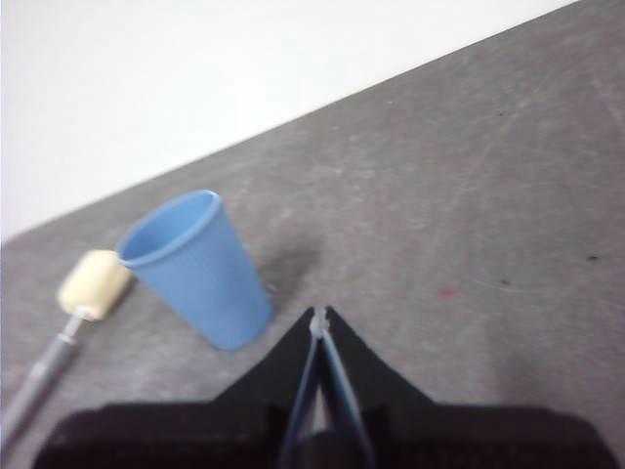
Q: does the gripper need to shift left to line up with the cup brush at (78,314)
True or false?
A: True
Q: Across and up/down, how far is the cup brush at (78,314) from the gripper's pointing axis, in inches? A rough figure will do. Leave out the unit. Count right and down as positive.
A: [-10, 7]
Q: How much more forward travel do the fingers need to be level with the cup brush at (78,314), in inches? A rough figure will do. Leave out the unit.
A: 12
